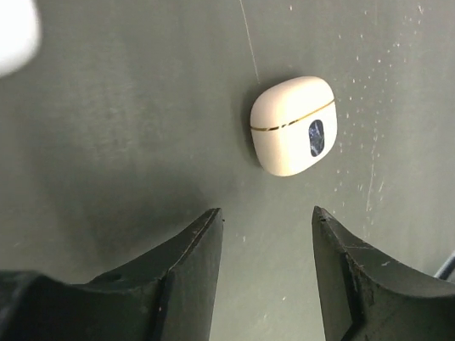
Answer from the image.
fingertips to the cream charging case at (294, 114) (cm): 4.8
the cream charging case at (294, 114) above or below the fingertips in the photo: above
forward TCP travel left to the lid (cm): 4.5
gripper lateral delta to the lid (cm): right: 1.4
